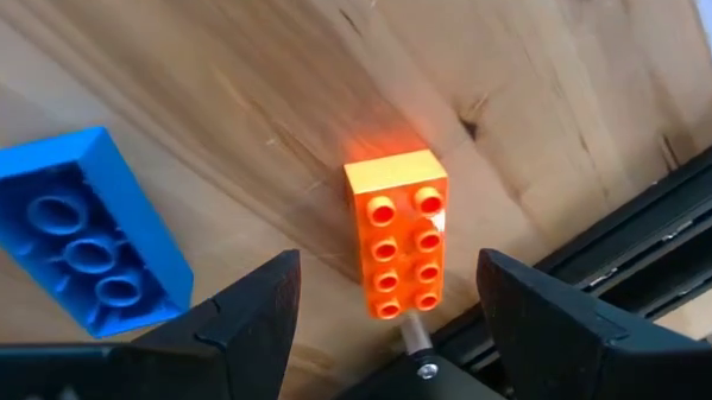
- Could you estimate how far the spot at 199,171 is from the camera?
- about 5.1 inches
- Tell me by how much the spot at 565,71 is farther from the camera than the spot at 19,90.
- about 1.4 inches
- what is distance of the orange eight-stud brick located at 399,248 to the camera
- about 5.3 inches
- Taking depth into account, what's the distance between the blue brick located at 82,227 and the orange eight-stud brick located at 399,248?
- about 3.8 inches
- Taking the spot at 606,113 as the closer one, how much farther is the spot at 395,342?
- about 2.4 inches
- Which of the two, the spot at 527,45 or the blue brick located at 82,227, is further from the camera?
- the spot at 527,45
